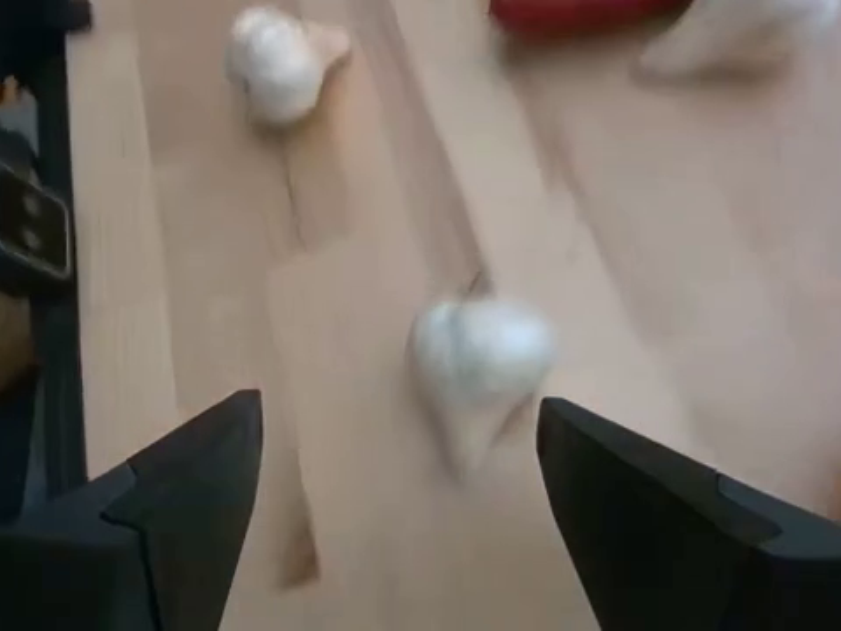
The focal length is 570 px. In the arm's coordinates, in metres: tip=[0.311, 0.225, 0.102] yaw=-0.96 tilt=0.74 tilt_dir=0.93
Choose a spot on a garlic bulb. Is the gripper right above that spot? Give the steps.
Garlic bulb: pixel (477, 356)
Spot straight below the gripper: (467, 462)
Error right in the picture ≈ 0.008 m
Error up in the picture ≈ 0.029 m
Picture right, in the arm's axes = (cos(yaw), sin(yaw)) = (cos(-0.96), sin(-0.96)) = (0.574, -0.819)
Picture up, in the arm's axes = (-sin(yaw), cos(yaw)) = (0.819, 0.574)
Move = error right × picture right + error up × picture up = 0.008 × (0.574, -0.819) + 0.029 × (0.819, 0.574) = (0.028, 0.010) m
New position = tip + move = (0.311, 0.225) + (0.028, 0.010) = (0.339, 0.235) m
Distance to move = √(0.028² + 0.010²) = 0.030 m
Lined up (within 0.02 m)? 0.030 ≥ 0.02, so no
